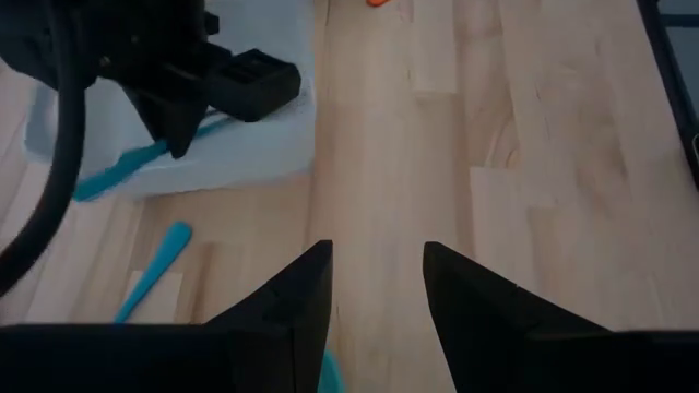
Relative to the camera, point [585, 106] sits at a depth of 33.4 cm.
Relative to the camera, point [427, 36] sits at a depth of 36.4 cm.
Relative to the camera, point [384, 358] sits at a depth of 25.5 cm.
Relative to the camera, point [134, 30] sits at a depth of 17.8 cm.
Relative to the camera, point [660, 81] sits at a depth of 34.4 cm.
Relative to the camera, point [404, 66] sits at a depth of 35.0 cm.
